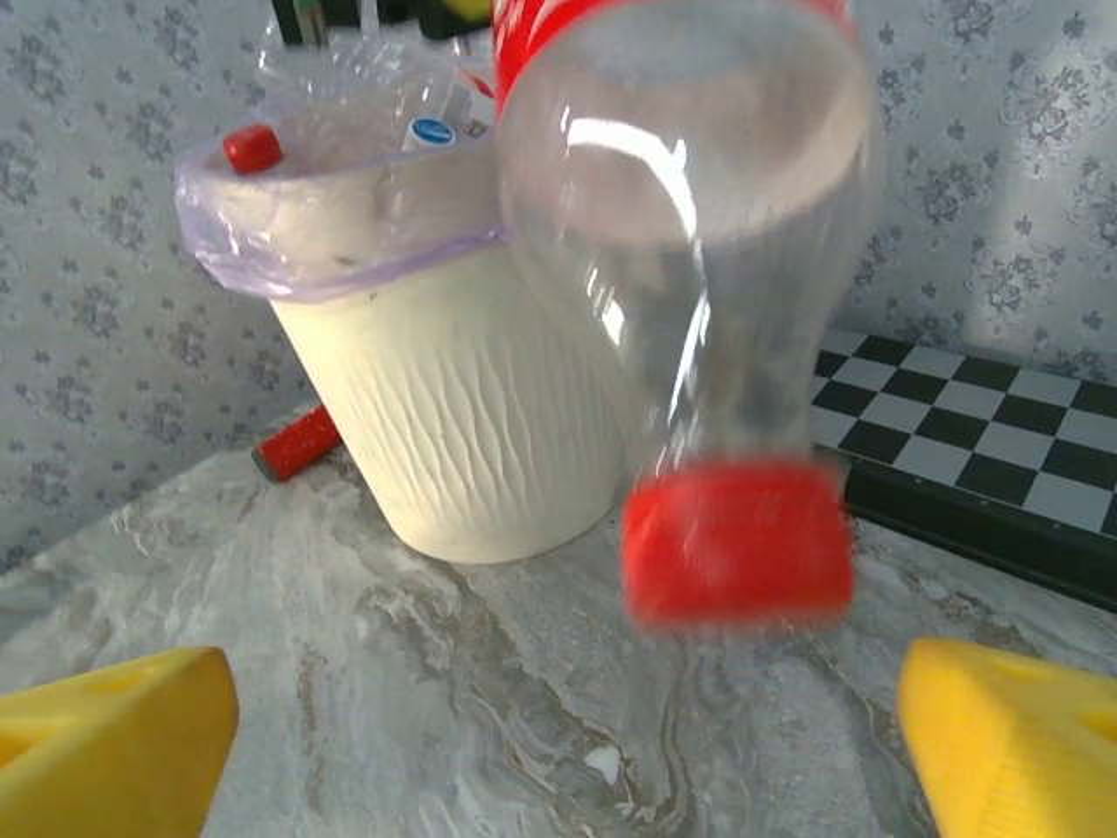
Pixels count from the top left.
Query: To retreat from the red cap at x=739, y=542, should a gripper at the image's centre head right or left in the picture?
Result: Left.
Query: Suppose the image were accidentally flipped top-to-bottom. On which side of centre would the red cap at x=739, y=542 then be, right or left?
Result: Right.
